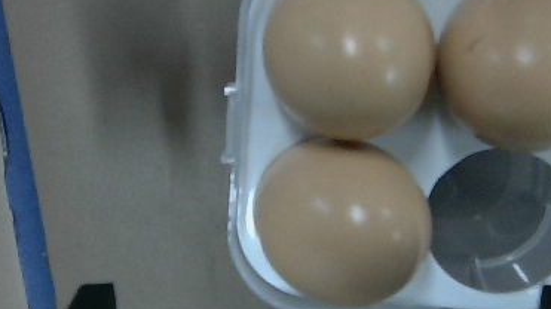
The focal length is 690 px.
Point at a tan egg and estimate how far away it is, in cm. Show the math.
Pixel: (342, 213)
Edge pixels: (255, 217), (432, 230)
Apparent size = sqrt((432 - 255)^2 + (230 - 217)^2) = 177 px
Real size ≈ 4.4 cm
Depth = focal length * real size / apparent size = 690 * 4.4 / 177 = 17.2 cm
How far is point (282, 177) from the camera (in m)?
0.175
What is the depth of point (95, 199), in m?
0.225
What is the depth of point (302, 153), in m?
0.177
